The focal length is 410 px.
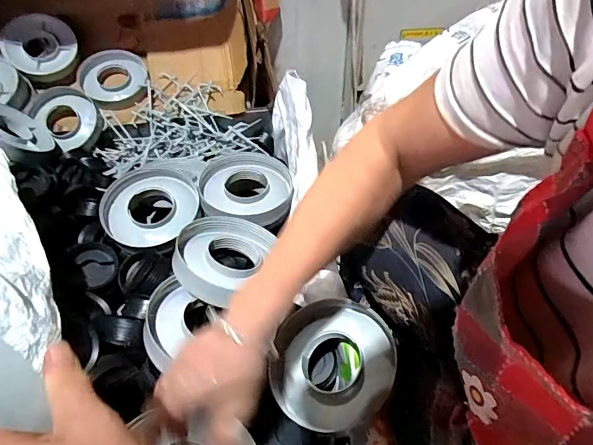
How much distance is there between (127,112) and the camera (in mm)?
1006

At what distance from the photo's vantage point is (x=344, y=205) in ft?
1.12

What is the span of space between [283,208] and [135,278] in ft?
0.84

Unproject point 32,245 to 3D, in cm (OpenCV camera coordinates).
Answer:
(-34.0, 2.9, 53.7)

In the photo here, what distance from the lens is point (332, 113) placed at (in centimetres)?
117.8

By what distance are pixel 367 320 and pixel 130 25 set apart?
1027 millimetres

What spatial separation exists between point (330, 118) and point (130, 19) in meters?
0.60

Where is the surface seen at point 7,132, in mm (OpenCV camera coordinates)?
(-581, -182, 837)

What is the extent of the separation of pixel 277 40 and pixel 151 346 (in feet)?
2.53

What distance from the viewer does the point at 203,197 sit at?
68.9cm

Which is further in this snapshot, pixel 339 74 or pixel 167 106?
pixel 339 74

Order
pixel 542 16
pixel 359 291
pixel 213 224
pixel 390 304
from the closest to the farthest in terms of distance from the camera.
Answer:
pixel 542 16
pixel 390 304
pixel 359 291
pixel 213 224

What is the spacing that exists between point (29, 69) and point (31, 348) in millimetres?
835

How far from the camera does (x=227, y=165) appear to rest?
762 mm

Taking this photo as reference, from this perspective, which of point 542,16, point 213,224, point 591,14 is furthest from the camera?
point 213,224

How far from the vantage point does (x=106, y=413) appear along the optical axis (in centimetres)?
20.6

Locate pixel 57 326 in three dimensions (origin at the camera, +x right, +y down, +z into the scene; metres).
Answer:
(-0.262, 0.114, 0.457)

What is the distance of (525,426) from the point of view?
0.21m

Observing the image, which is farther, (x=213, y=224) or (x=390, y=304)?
(x=213, y=224)

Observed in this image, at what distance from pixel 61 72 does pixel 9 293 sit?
2.588ft

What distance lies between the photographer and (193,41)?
3.762ft

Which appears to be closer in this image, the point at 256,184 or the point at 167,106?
the point at 256,184

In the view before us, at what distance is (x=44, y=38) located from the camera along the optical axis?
41.18 inches
